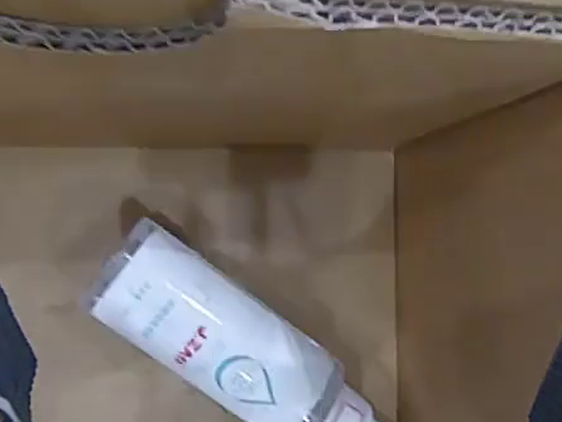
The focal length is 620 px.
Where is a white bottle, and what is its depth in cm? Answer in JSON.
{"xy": [155, 292], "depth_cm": 20.5}
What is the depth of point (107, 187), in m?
0.241
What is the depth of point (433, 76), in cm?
15.0
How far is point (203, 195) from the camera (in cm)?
24.9
